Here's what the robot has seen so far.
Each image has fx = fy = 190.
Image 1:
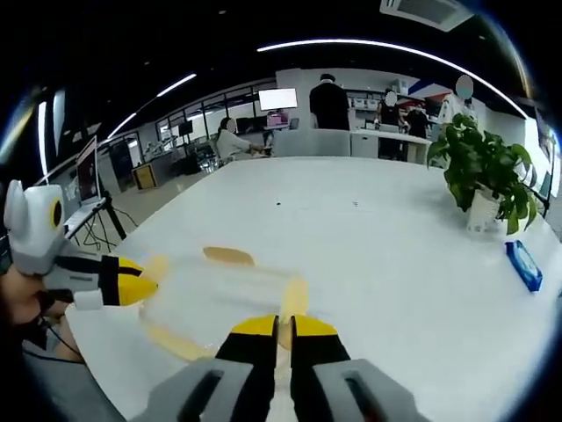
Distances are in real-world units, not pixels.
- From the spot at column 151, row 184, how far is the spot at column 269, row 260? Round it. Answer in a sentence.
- From the spot at column 151, row 184 to the spot at column 269, row 260 it is 4.4 meters.
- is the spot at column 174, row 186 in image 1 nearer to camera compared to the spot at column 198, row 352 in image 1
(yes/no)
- No
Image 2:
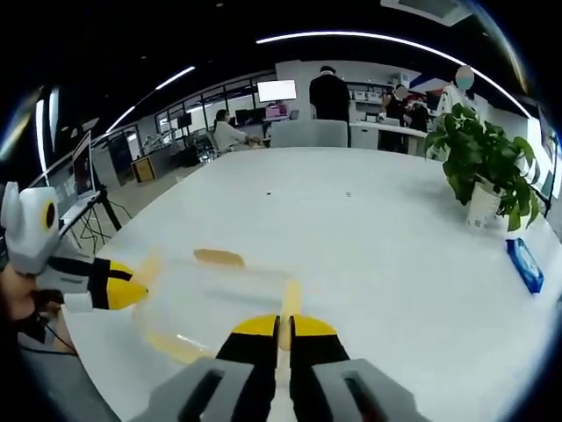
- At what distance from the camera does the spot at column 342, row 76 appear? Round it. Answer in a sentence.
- From the lens, the spot at column 342, row 76 is about 2.9 meters away.
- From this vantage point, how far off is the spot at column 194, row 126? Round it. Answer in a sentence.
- From the look of it, the spot at column 194, row 126 is 4.2 meters from the camera.
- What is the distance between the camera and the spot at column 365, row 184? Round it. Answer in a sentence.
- The spot at column 365, row 184 sits 0.5 meters from the camera.
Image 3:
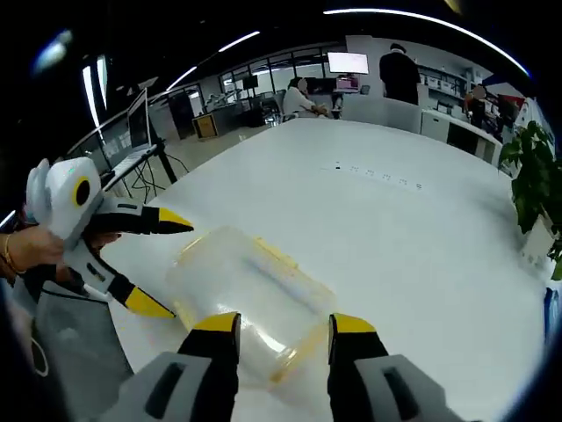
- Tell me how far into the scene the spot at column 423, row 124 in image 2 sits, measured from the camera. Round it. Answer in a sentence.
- The spot at column 423, row 124 in image 2 is at a depth of 2.2 meters.
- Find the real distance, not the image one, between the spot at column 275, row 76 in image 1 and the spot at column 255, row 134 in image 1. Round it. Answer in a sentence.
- From the spot at column 275, row 76 in image 1 to the spot at column 255, row 134 in image 1 it is 1.6 meters.
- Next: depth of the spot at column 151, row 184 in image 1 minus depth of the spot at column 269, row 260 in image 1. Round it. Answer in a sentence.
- Along the optical axis, the spot at column 151, row 184 in image 1 is offset behind the spot at column 269, row 260 in image 1 by 3.1 meters.
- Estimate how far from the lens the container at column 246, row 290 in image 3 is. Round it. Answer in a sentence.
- The camera is separated from the container at column 246, row 290 in image 3 by 0.2 meters.
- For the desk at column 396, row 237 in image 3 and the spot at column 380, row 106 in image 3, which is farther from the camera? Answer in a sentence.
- Measured from the camera, the farther of the desk at column 396, row 237 in image 3 and the spot at column 380, row 106 in image 3 is the spot at column 380, row 106 in image 3.
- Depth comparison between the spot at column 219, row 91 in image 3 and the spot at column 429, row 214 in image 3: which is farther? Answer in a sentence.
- Comparing how far the spot at column 219, row 91 in image 3 and the spot at column 429, row 214 in image 3 are from the camera, the farther is the spot at column 219, row 91 in image 3.
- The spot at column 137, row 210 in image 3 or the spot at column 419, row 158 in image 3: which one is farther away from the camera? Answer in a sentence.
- Of the spot at column 137, row 210 in image 3 and the spot at column 419, row 158 in image 3, the more remote from the camera is the spot at column 419, row 158 in image 3.
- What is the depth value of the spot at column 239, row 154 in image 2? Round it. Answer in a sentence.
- The z-distance from the camera to the spot at column 239, row 154 in image 2 is 1.0 meters.
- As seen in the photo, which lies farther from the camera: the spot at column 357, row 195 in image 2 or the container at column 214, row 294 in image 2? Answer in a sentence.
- When the spot at column 357, row 195 in image 2 and the container at column 214, row 294 in image 2 are compared by camera distance, the farther is the spot at column 357, row 195 in image 2.
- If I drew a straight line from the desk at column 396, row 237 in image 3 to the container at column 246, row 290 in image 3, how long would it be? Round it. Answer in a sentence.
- A string stretched from the desk at column 396, row 237 in image 3 to the container at column 246, row 290 in image 3 would measure 0.2 meters.
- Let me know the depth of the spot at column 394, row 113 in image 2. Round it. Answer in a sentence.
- The camera is separated from the spot at column 394, row 113 in image 2 by 2.4 meters.
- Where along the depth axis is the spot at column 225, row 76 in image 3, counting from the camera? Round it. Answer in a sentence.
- From the look of it, the spot at column 225, row 76 in image 3 is 4.2 meters from the camera.
